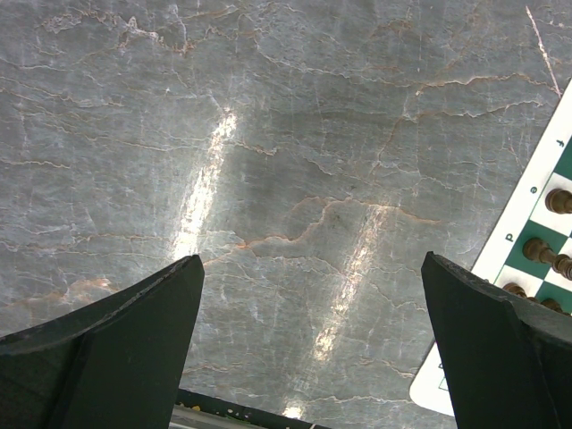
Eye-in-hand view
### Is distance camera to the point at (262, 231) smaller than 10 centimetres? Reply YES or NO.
NO

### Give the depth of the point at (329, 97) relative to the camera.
About 24.4 centimetres from the camera.

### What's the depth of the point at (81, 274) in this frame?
I'd estimate 26.7 centimetres.

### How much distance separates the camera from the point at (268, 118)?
It's roughly 24.6 centimetres from the lens.

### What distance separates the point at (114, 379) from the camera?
Maybe 8.5 centimetres.

